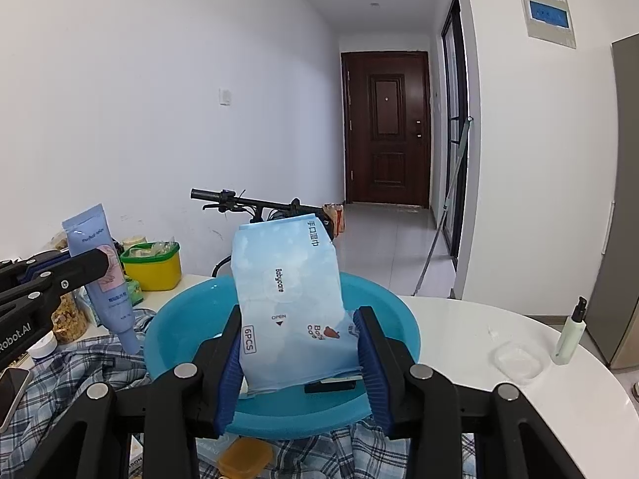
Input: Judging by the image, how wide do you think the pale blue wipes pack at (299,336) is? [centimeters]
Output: 3.8 centimeters
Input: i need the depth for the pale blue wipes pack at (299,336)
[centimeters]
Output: 10.0 centimeters
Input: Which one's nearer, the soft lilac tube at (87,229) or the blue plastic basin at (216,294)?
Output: The soft lilac tube
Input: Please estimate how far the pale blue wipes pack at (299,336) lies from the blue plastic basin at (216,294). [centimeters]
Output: 40.9 centimeters
